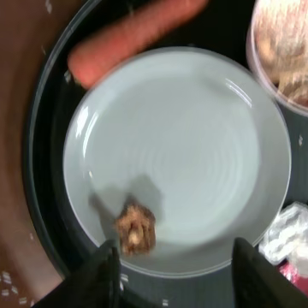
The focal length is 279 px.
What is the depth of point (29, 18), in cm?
22.7
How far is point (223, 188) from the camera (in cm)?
25.2
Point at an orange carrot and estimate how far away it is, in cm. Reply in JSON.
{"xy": [134, 38], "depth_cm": 21.1}
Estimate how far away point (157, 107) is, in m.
0.239
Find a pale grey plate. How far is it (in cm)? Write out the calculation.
Location: (177, 145)
Endpoints: (70, 123), (270, 219)
Span in the image = √((270 - 70)² + (219 - 123)²) = 222 px
Actual span ≈ 18.9 cm
Distance from the camera = focal length × actual span / span in the image = 279 × 18.9 / 222 = 23.8 cm
